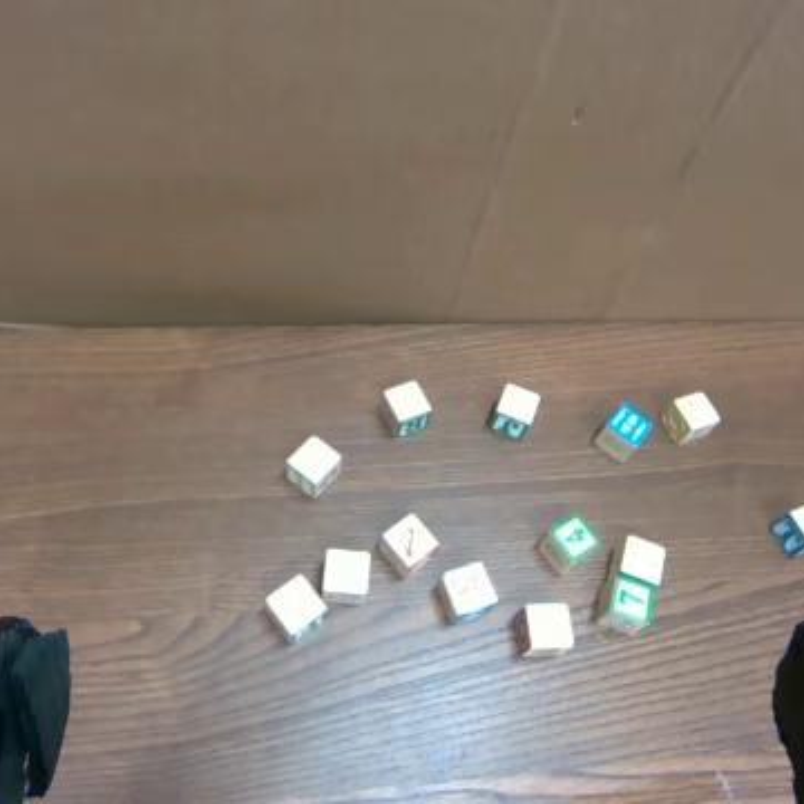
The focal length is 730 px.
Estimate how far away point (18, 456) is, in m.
0.557
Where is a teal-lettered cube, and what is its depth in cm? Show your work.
Pixel: (572, 539)
Edges: (547, 560), (589, 527)
Apparent size = sqrt((589 - 547)^2 + (560 - 527)^2) = 53 px
Real size: about 4.0 cm
Depth = focal length * real size / apparent size = 730 * 4.0 / 53 = 55.1 cm
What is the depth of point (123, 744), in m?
0.463
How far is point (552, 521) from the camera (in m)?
0.581
